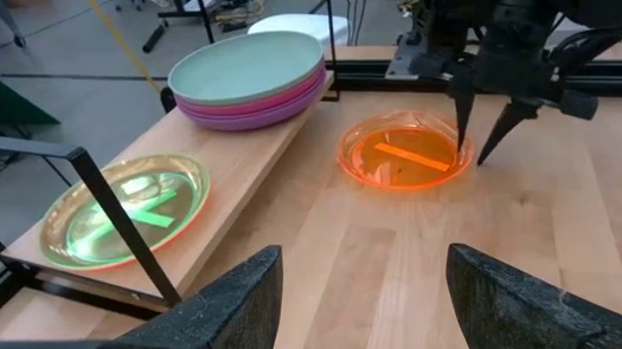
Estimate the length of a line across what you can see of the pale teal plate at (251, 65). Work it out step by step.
Physical size ≈ 19.4 cm
Edges: (171, 87), (322, 49)
Size in the image = √((322 - 171)² + (87 - 49)²) = 156 px
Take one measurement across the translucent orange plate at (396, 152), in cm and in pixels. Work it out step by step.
Physical size ≈ 16.1 cm
Edges: (339, 150), (473, 150)
Size in the image = 473 - 339 = 134 px
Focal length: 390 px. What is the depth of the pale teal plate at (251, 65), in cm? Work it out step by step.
Distance from the camera = focal length × physical size / size in the image = 390 × 19.4 / 156 = 48.5 cm
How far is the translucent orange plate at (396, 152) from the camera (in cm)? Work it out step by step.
Distance from the camera = focal length × physical size / size in the image = 390 × 16.1 / 134 = 46.9 cm
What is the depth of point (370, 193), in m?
0.424
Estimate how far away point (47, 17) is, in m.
4.879
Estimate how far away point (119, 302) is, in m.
0.356
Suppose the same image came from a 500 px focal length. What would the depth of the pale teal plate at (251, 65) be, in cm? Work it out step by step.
Distance from the camera = focal length × physical size / size in the image = 500 × 19.4 / 156 = 62.2 cm
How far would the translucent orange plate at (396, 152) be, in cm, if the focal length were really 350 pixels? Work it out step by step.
Distance from the camera = focal length × physical size / size in the image = 350 × 16.1 / 134 = 42.1 cm
